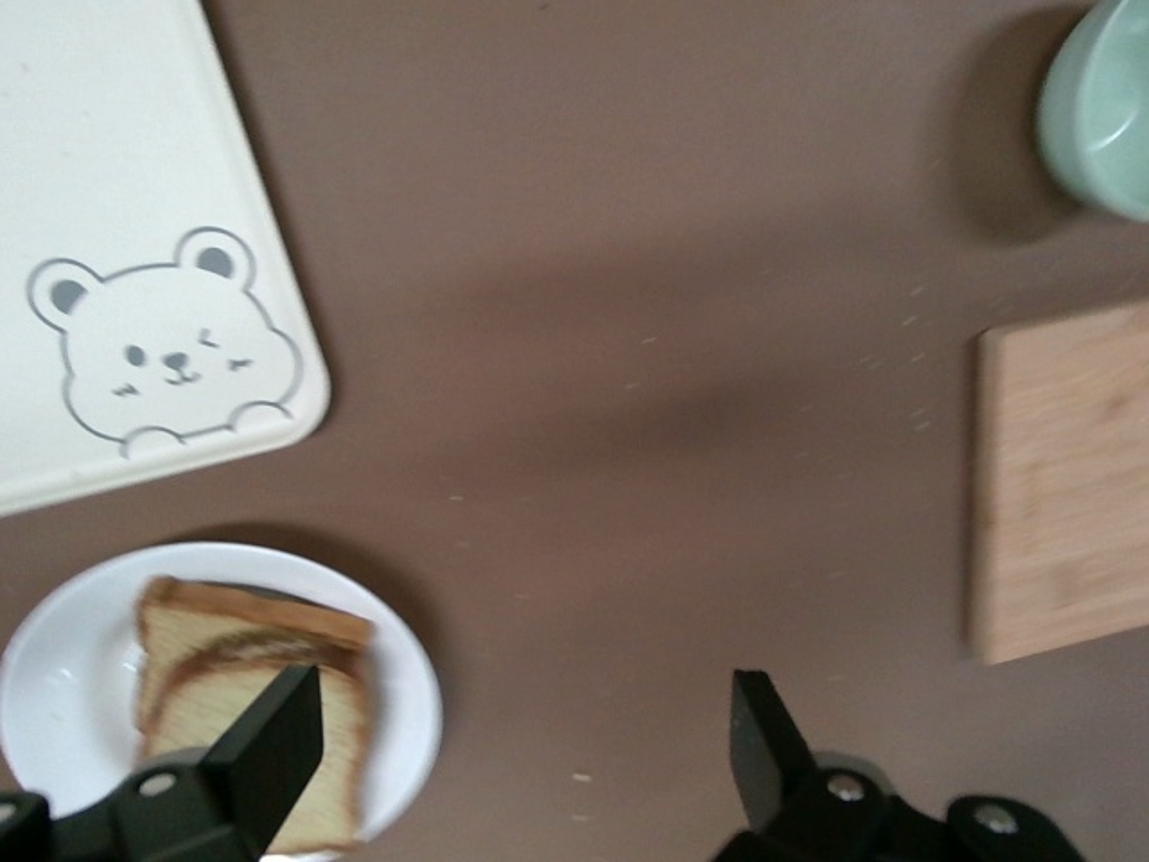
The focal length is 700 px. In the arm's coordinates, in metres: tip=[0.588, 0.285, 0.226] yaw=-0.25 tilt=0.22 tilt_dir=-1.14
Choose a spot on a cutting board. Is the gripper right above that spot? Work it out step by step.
Cutting board: pixel (1063, 417)
Where the gripper would land: (496, 425)
Gap right in the picture ≈ 0.347 m
Gap up in the picture ≈ -0.008 m
Picture right, in the arm's axes = (cos(yaw), sin(yaw)) = (cos(-0.25), sin(-0.25)) = (0.969, -0.247)
Picture up, in the arm's axes = (-sin(yaw), cos(yaw)) = (0.247, 0.969)
Move = gap right · picture right + gap up · picture up = 0.347 · (0.969, -0.247) + (-0.008) · (0.247, 0.969) = (0.334, -0.093) m
Target = tip + move = (0.588, 0.285) + (0.334, -0.093) = (0.922, 0.192) m
Distance to move = √(0.334² + (-0.093)²) = 0.347 m
Lined up (within 0.02 m)? 0.347 ≥ 0.02, so no
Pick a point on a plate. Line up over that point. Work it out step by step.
Plate: pixel (69, 665)
Where the gripper would land: (496, 425)
Gap right in the picture ≈ -0.231 m
Gap up in the picture ≈ -0.114 m
Picture right, in the arm's axes = (cos(yaw), sin(yaw)) = (cos(-0.25), sin(-0.25)) = (0.969, -0.247)
Picture up, in the arm's axes = (-sin(yaw), cos(yaw)) = (0.247, 0.969)
Move = gap right · picture right + gap up · picture up = -0.231 · (0.969, -0.247) + (-0.114) · (0.247, 0.969) = (-0.252, -0.053) m
Target = tip + move = (0.588, 0.285) + (-0.252, -0.053) = (0.336, 0.232) m
Distance to move = √((-0.252)² + (-0.053)²) = 0.258 m
Lined up before the move (within 0.02 m)? 0.258 ≥ 0.02, so no
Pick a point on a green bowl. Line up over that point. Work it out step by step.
Green bowl: pixel (1096, 97)
Where the gripper would land: (496, 425)
Gap right in the picture ≈ 0.319 m
Gap up in the picture ≈ 0.169 m
Picture right, in the arm's axes = (cos(yaw), sin(yaw)) = (cos(-0.25), sin(-0.25)) = (0.969, -0.247)
Picture up, in the arm's axes = (-sin(yaw), cos(yaw)) = (0.247, 0.969)
Move = gap right · picture right + gap up · picture up = 0.319 · (0.969, -0.247) + 0.169 · (0.247, 0.969) = (0.351, 0.085) m
Target = tip + move = (0.588, 0.285) + (0.351, 0.085) = (0.939, 0.370) m
Distance to move = √(0.351² + 0.085²) = 0.361 m
Lined up before the move (within 0.02 m)? 0.361 ≥ 0.02, so no
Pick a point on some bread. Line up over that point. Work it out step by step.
Bread: pixel (218, 642)
Where the gripper would land: (496, 425)
Gap right in the picture ≈ -0.149 m
Gap up in the picture ≈ -0.099 m
Picture right, in the arm's axes = (cos(yaw), sin(yaw)) = (cos(-0.25), sin(-0.25)) = (0.969, -0.247)
Picture up, in the arm's axes = (-sin(yaw), cos(yaw)) = (0.247, 0.969)
Move = gap right · picture right + gap up · picture up = -0.149 · (0.969, -0.247) + (-0.099) · (0.247, 0.969) = (-0.169, -0.059) m
Target = tip + move = (0.588, 0.285) + (-0.169, -0.059) = (0.419, 0.226) m
Distance to move = √((-0.169)² + (-0.059)²) = 0.179 m
Lined up before the move (within 0.02 m)? 0.179 ≥ 0.02, so no
